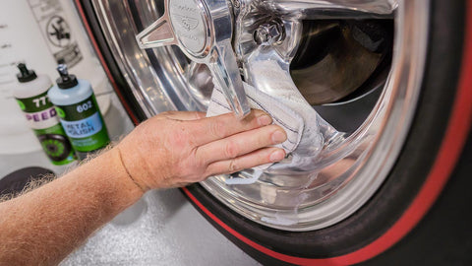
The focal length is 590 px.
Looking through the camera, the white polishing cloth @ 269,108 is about 645 millimeters away.
